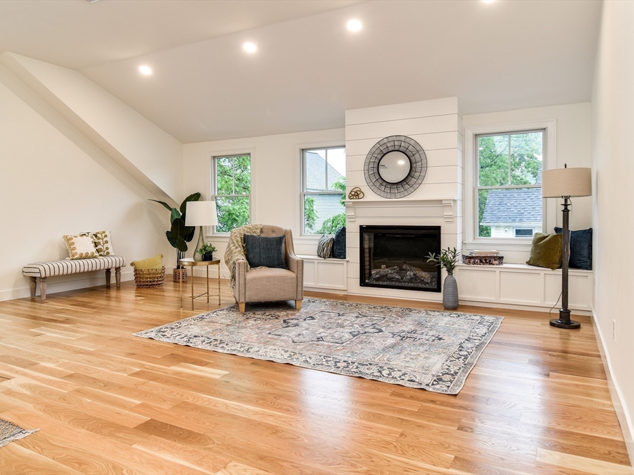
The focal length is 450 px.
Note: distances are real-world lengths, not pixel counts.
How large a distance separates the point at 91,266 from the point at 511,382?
542cm

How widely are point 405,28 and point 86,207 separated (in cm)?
504

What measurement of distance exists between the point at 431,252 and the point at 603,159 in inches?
96.0

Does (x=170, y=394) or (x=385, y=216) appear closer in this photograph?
(x=170, y=394)

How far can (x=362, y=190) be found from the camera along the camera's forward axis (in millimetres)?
5792

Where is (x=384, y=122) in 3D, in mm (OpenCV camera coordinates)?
(855, -1452, 5621)

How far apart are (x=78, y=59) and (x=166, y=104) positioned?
1.28m

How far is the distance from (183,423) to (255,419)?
1.18ft

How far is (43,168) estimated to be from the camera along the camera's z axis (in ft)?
19.6

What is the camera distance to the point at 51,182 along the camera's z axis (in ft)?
19.9

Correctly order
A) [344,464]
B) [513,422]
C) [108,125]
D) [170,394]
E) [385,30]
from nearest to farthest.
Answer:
[344,464], [513,422], [170,394], [385,30], [108,125]

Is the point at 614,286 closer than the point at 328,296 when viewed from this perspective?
Yes

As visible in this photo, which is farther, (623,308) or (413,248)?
(413,248)

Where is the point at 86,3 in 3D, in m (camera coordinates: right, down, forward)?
(-2.13, -2.16, 4.13)

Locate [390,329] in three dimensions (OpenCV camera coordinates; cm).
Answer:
(67, 84, 403)

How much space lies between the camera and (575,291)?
183 inches

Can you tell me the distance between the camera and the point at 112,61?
5.72 meters

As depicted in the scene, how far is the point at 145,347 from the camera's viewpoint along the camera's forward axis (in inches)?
142

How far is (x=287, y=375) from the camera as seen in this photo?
295 centimetres

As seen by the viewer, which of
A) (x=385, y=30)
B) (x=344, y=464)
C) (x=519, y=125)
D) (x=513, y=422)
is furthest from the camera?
(x=519, y=125)

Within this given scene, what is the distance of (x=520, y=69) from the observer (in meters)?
4.59

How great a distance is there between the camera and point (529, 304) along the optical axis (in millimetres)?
4866

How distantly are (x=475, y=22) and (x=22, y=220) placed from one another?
5776mm
